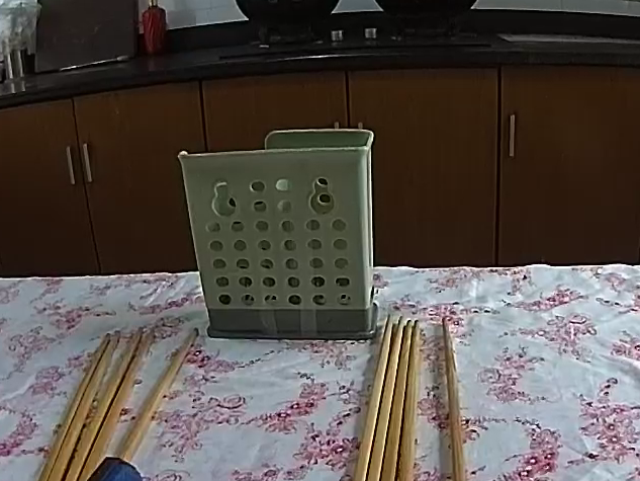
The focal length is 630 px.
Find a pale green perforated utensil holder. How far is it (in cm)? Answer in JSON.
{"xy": [285, 251], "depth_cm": 43.2}
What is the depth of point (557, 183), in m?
1.58
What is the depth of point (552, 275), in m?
0.56
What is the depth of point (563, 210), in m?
1.61
